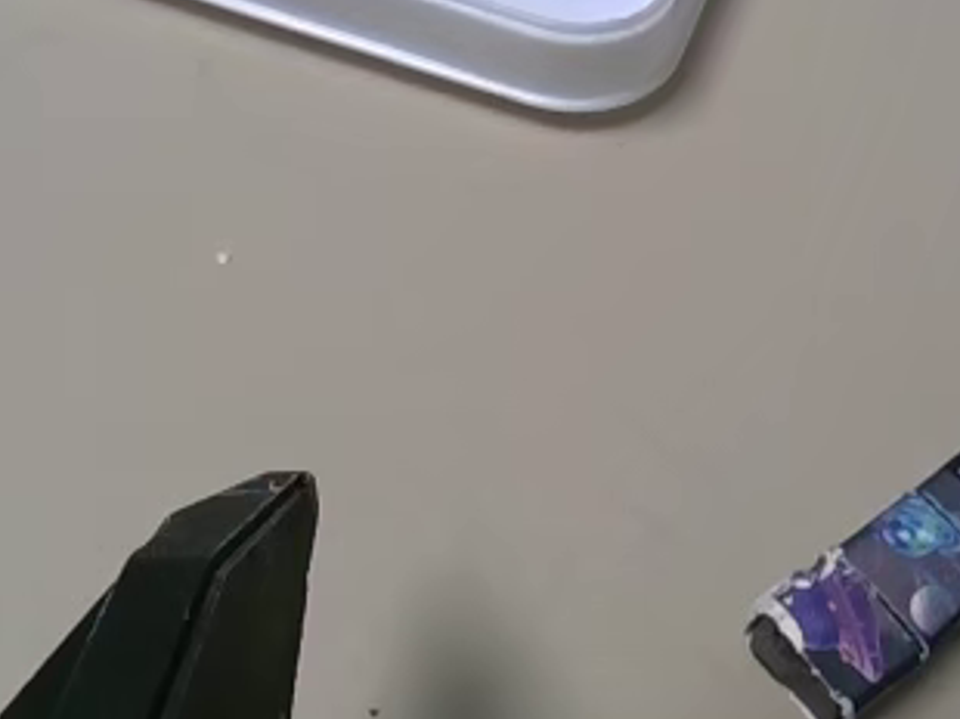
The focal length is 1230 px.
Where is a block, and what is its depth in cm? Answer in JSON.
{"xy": [902, 581], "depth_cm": 14.7}
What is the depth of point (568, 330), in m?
0.173
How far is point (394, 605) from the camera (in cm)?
15.7
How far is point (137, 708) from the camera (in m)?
0.082
